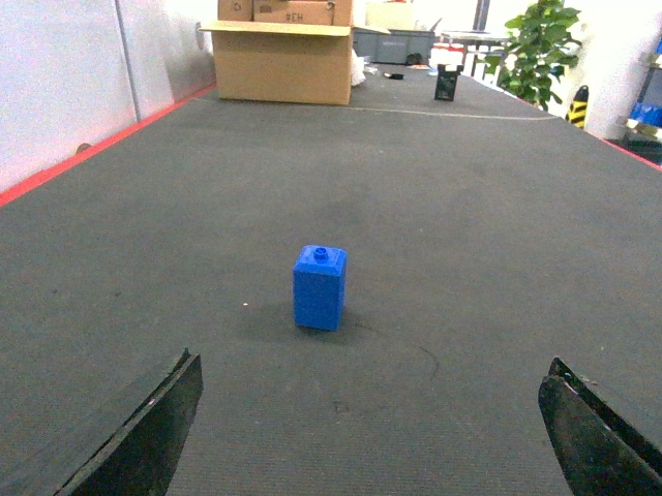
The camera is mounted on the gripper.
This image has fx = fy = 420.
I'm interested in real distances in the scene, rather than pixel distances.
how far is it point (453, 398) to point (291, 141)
About 81.4 centimeters.
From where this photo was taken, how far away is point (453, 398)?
About 35.0 centimeters.
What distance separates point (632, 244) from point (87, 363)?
About 71.4 centimeters.
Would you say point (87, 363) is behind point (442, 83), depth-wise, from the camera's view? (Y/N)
N.
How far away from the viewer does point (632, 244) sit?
About 61.8 centimeters.
